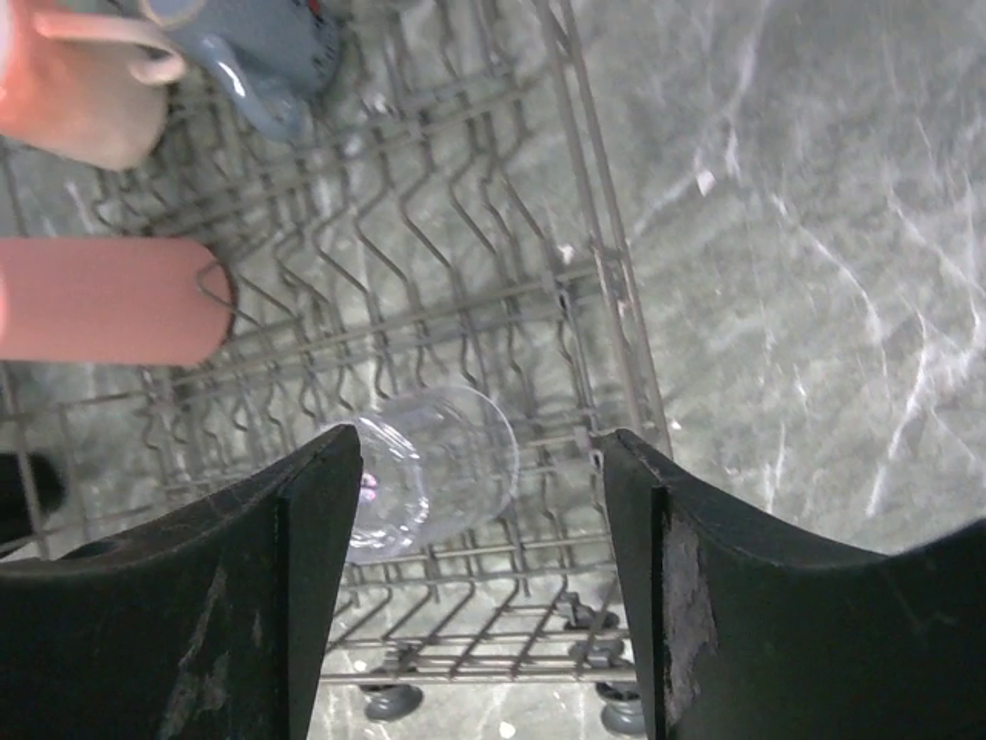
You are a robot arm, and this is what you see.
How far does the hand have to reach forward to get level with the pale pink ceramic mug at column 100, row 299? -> 15.1 cm
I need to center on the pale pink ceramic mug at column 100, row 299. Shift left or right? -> left
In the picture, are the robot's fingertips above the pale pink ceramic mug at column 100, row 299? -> no
